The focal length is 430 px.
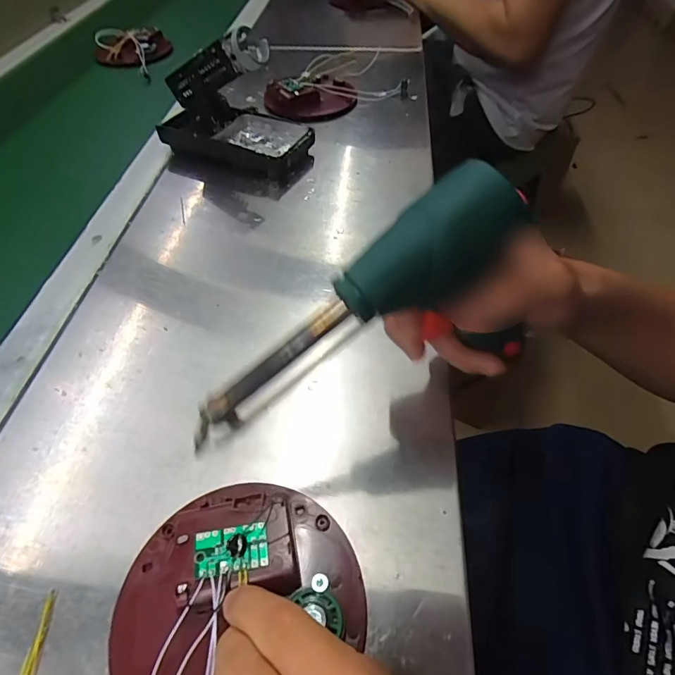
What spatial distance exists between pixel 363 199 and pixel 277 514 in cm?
32.5

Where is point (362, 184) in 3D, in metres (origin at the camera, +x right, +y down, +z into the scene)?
(0.027, -0.164, 0.461)

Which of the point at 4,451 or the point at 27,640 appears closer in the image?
the point at 27,640

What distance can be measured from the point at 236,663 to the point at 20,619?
5.37 inches

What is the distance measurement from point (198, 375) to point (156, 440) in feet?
0.173

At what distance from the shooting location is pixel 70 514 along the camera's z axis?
24.6cm

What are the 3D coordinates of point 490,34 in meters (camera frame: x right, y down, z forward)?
(0.272, -0.539, 0.765)

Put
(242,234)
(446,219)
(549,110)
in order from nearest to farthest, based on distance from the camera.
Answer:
(446,219) < (242,234) < (549,110)

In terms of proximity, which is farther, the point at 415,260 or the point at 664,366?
the point at 664,366

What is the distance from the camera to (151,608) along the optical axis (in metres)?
0.215

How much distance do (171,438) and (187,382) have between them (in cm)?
4.3

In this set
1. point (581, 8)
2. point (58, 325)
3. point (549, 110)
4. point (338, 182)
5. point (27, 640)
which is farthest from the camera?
point (549, 110)

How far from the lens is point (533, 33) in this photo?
29.51 inches

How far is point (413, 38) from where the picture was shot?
0.826 meters

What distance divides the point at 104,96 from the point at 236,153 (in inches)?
17.12

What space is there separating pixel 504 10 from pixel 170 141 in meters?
0.647

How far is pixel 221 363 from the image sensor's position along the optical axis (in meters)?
0.314

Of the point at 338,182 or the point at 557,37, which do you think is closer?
the point at 338,182

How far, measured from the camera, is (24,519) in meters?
0.245

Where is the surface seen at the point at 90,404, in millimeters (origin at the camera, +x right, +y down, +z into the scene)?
(-168, 46, 294)

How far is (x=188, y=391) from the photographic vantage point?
299 millimetres

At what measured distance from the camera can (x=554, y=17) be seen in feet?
2.377

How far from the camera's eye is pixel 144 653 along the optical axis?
202 mm
